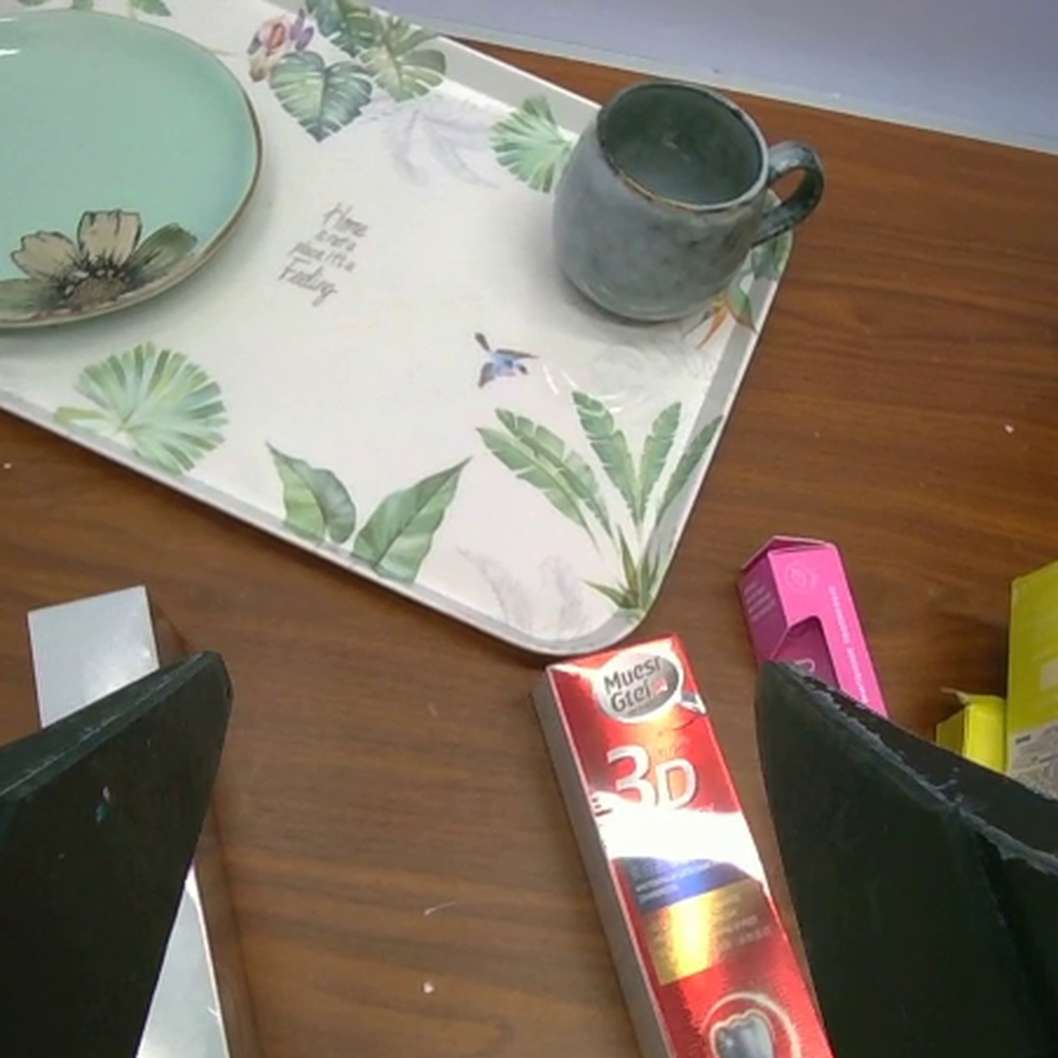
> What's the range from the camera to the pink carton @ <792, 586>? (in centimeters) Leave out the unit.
38
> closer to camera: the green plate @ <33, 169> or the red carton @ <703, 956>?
red carton
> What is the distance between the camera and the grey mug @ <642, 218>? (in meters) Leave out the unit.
0.39
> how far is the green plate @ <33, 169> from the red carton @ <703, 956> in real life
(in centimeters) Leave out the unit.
46
